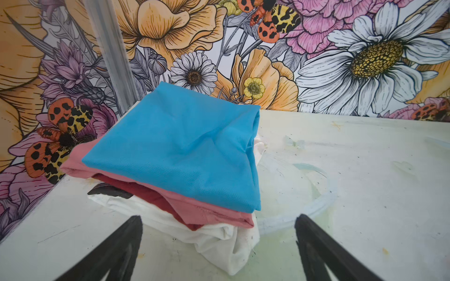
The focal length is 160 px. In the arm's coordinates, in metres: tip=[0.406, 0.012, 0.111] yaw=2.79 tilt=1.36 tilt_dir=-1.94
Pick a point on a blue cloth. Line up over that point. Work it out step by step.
Blue cloth: at (180, 143)
Spot straight below the gripper: (215, 275)
Offset right in the image ≈ -0.045 m
Offset up in the image ≈ 0.100 m
Image right, in the arm's axes = (cos(yaw), sin(yaw)) = (cos(2.79), sin(2.79)) = (-0.939, 0.344)
Image up, in the arm's axes = (-sin(yaw), cos(yaw)) = (-0.344, -0.939)
Move = offset right × image right + offset up × image up = -0.045 × (-0.939, 0.344) + 0.100 × (-0.344, -0.939) = (0.008, -0.109) m
Goal = tip + move = (0.406, 0.012) + (0.008, -0.109) = (0.414, -0.097) m
Length of the move = √(0.008² + (-0.109)²) = 0.109 m
Lined up to begin with (within 0.02 m)? 0.109 ≥ 0.02, so no
